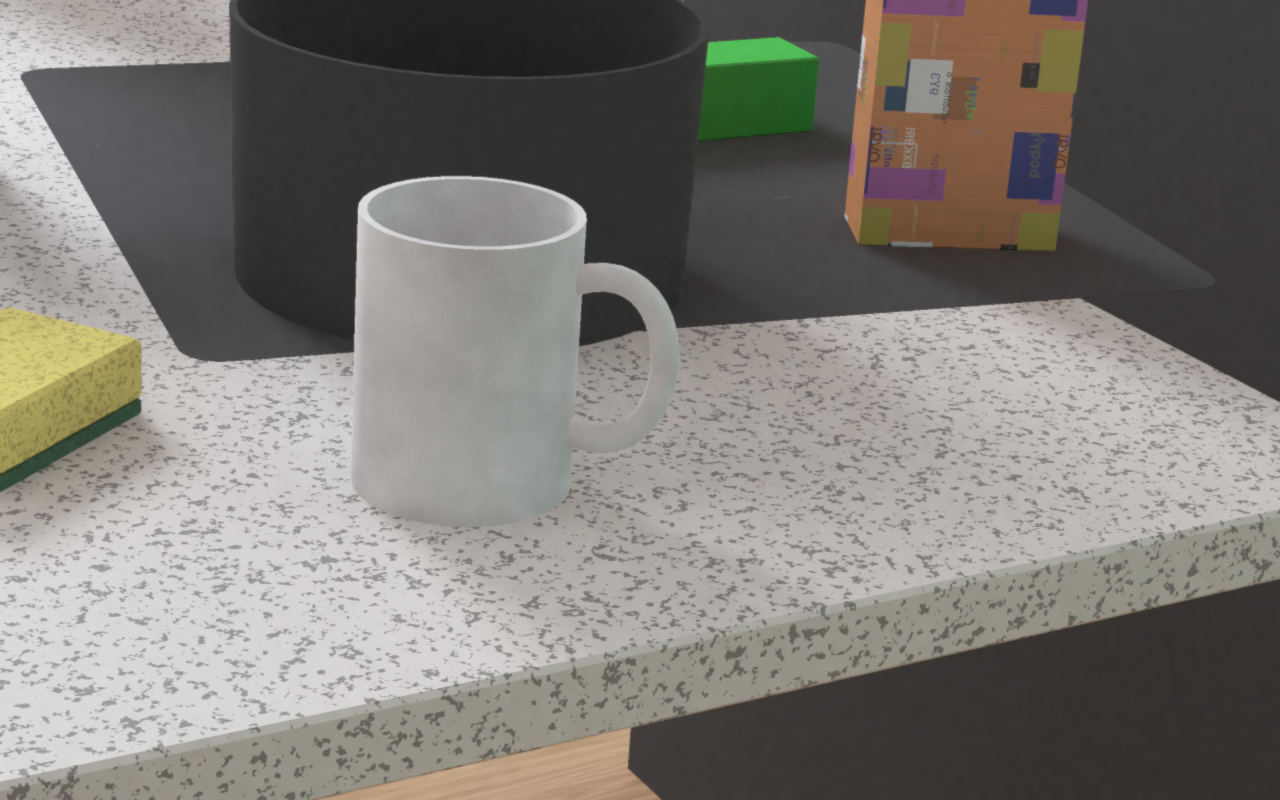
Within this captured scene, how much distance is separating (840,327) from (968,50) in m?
0.156

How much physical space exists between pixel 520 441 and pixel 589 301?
17.5 cm

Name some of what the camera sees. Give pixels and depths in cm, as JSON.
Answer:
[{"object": "mug", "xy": [482, 350], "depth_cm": 91.3}]

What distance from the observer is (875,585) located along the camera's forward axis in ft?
3.006

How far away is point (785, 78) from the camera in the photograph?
1.390 meters

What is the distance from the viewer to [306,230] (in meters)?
1.086

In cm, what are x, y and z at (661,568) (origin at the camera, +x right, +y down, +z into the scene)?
(0.7, 5.7, 91.7)

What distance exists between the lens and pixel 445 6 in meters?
1.228

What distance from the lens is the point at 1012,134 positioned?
4.036ft

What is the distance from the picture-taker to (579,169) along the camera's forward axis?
106.9 centimetres

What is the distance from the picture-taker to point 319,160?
3.512 feet

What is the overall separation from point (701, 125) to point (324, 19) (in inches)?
9.66

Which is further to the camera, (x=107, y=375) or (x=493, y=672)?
(x=107, y=375)

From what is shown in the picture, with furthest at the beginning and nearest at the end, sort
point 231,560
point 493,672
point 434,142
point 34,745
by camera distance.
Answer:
point 434,142 → point 231,560 → point 493,672 → point 34,745

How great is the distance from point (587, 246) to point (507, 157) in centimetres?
5.4

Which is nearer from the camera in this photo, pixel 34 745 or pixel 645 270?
pixel 34 745

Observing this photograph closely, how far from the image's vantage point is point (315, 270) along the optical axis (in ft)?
3.576

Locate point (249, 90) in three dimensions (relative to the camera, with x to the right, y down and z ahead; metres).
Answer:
(-0.158, -0.125, 1.094)
